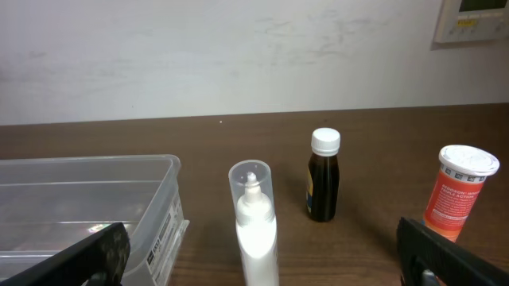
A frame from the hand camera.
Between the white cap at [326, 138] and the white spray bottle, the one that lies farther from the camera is the white cap.
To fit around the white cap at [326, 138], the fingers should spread 2.9 centimeters.
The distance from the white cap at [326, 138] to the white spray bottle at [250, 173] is 12.4 centimeters.
